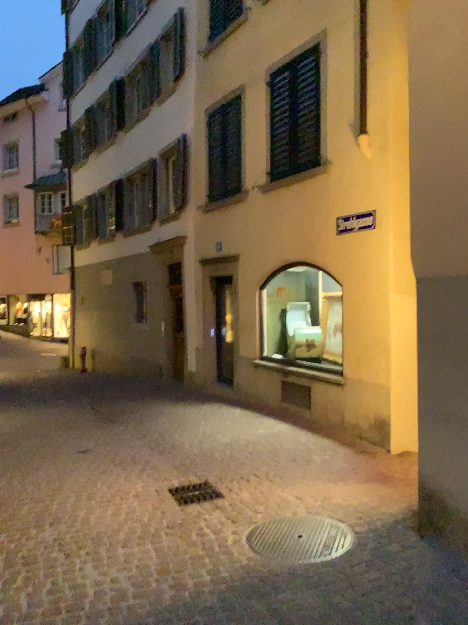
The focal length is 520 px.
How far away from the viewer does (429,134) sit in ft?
10.5

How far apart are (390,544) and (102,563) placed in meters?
1.81

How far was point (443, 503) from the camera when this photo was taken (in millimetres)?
3094

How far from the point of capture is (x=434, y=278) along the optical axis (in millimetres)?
3301

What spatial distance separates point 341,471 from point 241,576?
82.7 inches

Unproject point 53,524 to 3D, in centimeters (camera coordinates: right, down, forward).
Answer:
(-132, 161, 380)

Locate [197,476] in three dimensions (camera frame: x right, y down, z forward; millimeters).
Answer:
(-341, 1631, 4949)

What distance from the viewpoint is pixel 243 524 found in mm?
3754

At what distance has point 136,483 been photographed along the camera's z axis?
4.78m

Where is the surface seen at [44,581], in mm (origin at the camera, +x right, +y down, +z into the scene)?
(-1086, 1579, 2965)

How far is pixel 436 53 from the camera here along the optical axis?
3.08 meters

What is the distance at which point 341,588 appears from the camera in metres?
2.81

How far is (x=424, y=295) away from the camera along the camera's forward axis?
3.34 meters

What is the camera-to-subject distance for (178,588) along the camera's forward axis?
9.41 ft
